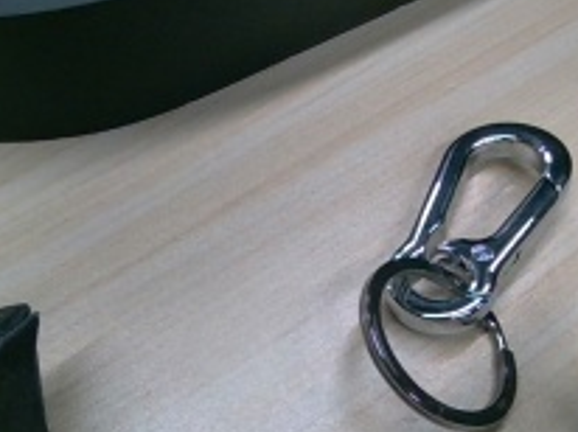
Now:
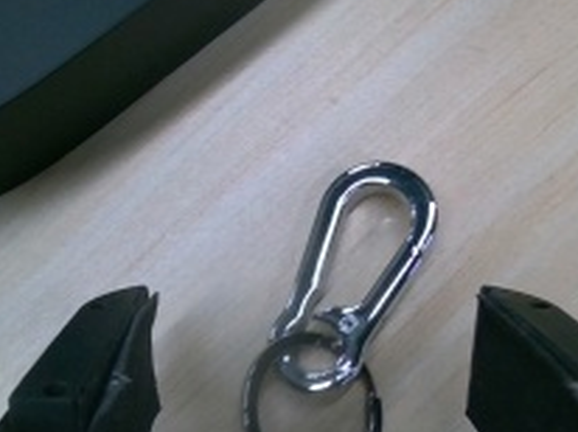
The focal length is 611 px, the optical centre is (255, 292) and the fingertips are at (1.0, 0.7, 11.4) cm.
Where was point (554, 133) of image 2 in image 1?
out of view
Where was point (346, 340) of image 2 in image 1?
[477, 268]
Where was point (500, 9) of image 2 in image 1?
out of view
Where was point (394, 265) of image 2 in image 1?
[529, 200]
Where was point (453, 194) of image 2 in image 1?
[576, 173]
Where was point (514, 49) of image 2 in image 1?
out of view
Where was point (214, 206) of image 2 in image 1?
[330, 158]
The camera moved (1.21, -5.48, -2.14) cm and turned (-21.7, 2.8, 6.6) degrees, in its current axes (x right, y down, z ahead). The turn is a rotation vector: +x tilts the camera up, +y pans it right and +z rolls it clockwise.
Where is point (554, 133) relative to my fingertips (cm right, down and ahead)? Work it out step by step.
In image 1: out of view, so can't triangulate
Depth ≈ 13.0 cm
Right of the camera = (x - centre x) · depth / focal length = (554 - 255) · 13.0 / 611 = 6.4 cm
Down from the camera = (y - centre y) · depth / focal length = (133 - 292) · 13.0 / 611 = -3.4 cm
From the fingertips = (right, down, depth) - fingertips = (6.4, -3.4, 13.0) - (1.0, 0.7, 11.4) = (5.4, -4.1, 1.6) cm
Between the fingers? no
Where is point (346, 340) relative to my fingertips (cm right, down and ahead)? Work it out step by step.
In image 1: (477, 268)
Lens distortion: small
Without the rotation = (477, 268) rotated by (21.7, -2.8, -6.6) degrees = (445, -3)
Parallax in y = -3 - 340 = -343 px
Pixels from centre = -3 - 292 = -295 px
Depth = (focal length · move down - pixels from centre · move ahead) / parallax = (611 · (-5.48) - (-295) · (-2.14)) / (-343) = (-3348.28 - 631.3) / (-343) = -3979.58 / (-343) = 11.6 cm
Right of the camera = (x - centre x) · depth / focal length = (346 - 255) · 11.6 / 611 = 1.7 cm
Down from the camera = (y - centre y) · depth / focal length = (340 - 292) · 11.6 / 611 = 0.9 cm
From the fingertips = (right, down, depth) - fingertips = (1.7, 0.9, 11.6) - (1.0, 0.7, 11.4) = (0.7, 0.2, 0.2) cm
Between the fingers? yes
